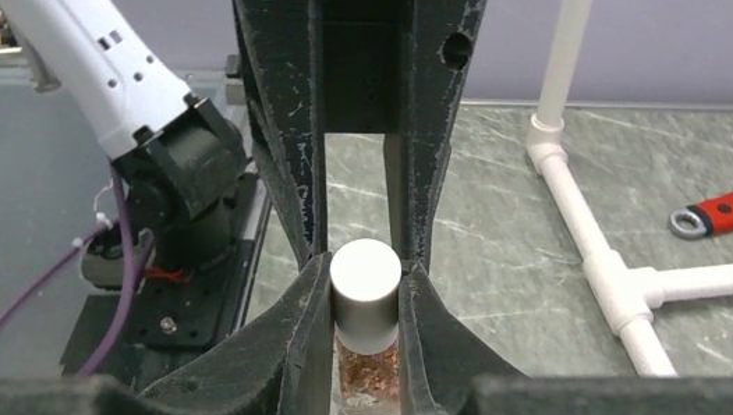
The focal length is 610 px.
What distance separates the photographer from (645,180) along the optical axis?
0.606 m

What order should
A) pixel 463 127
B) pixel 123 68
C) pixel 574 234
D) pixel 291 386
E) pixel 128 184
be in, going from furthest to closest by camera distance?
1. pixel 463 127
2. pixel 574 234
3. pixel 128 184
4. pixel 123 68
5. pixel 291 386

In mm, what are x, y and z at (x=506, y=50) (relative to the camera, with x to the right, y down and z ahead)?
(167, -186, 709)

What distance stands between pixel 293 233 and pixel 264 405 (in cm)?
10.8

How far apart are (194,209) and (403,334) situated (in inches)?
14.53

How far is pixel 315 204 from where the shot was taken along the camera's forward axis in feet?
0.522

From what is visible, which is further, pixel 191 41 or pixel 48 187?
pixel 191 41

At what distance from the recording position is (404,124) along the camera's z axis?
6.27 inches

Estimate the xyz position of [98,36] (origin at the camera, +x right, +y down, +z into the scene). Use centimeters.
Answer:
(-17.8, -11.4, 40.5)

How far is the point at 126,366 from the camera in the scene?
0.466 metres

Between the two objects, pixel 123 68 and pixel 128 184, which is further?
pixel 128 184

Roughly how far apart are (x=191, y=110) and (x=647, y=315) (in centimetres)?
37.7

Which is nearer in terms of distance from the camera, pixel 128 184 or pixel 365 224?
pixel 128 184

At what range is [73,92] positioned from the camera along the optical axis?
16.49 inches

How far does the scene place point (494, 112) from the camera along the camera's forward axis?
69.5 cm

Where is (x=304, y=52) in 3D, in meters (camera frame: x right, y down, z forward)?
(-0.015, -0.039, 0.150)

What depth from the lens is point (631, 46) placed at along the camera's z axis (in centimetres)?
69.9

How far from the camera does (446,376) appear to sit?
0.258 ft

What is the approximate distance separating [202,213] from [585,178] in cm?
37.8

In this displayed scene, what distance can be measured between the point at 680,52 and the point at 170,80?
23.10 inches

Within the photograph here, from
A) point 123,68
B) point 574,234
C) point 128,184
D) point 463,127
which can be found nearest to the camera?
point 123,68

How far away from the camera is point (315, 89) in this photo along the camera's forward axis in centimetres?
15.3

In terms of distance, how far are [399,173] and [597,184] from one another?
19.35 inches
